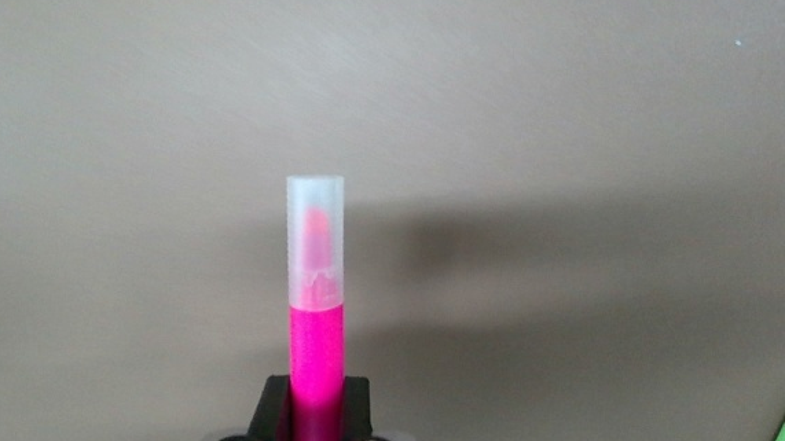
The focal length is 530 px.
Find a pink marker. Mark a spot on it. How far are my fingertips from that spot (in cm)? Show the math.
Where the fingertips would meet: pixel (315, 409), depth ≈ 16.4 cm
Pink marker: pixel (312, 195), depth ≈ 13.6 cm
Forward = object depth − fingertip depth = 13.6 − 16.4 = -2.8 cm
Right of the fingertips ≈ 0.1 cm
Down from the fingertips ≈ -6.5 cm
Total distance = √(forward² + right² + down²) = √((-2.8)² + 0.1² + (-6.5)²) = 7.1 cm
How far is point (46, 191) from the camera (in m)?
0.261
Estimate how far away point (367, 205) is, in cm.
25.0
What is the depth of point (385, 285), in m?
0.254
